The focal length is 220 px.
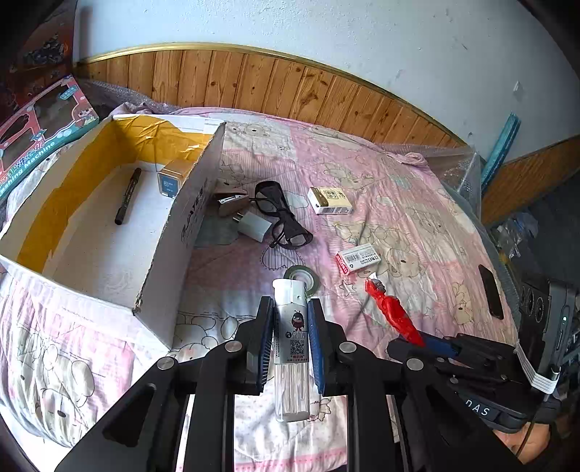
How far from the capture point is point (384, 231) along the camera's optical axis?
433 mm

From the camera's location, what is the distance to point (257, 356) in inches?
2.94

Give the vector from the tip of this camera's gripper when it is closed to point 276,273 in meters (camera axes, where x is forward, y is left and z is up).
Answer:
(0.171, 0.018, -0.002)

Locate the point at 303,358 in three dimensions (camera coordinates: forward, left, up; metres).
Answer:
(0.106, -0.007, -0.058)

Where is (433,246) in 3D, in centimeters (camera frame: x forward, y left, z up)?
(46.3, -34.9, 0.0)

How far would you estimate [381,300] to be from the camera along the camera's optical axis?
171 mm

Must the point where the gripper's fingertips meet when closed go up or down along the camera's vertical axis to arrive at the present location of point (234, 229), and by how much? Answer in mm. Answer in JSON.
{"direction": "up", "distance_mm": 60}

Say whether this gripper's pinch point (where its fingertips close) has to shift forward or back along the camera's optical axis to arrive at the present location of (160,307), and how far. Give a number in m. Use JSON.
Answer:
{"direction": "forward", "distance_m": 0.026}

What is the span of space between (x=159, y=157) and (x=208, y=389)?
40.7 cm

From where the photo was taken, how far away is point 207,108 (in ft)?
1.827

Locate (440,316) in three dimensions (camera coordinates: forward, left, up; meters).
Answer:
(0.333, -0.281, -0.130)

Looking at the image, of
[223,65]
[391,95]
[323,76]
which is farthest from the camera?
[391,95]

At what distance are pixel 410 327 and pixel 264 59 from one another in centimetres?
69.7

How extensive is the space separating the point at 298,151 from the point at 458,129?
77.7cm

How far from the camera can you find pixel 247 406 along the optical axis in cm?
18.3

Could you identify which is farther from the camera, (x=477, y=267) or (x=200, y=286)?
(x=477, y=267)

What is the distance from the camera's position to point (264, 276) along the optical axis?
293 millimetres

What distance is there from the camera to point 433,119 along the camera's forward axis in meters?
0.644

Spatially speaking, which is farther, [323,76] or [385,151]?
[385,151]

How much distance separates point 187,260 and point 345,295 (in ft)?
0.720

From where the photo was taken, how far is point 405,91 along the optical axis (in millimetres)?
563

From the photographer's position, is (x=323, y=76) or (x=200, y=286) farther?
(x=323, y=76)

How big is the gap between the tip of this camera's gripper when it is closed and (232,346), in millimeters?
56

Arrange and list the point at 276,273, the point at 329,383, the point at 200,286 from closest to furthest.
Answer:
1. the point at 329,383
2. the point at 200,286
3. the point at 276,273

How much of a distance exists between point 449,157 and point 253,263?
0.998 meters

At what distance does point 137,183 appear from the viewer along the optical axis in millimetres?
324

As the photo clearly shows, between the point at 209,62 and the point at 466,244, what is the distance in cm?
95.0
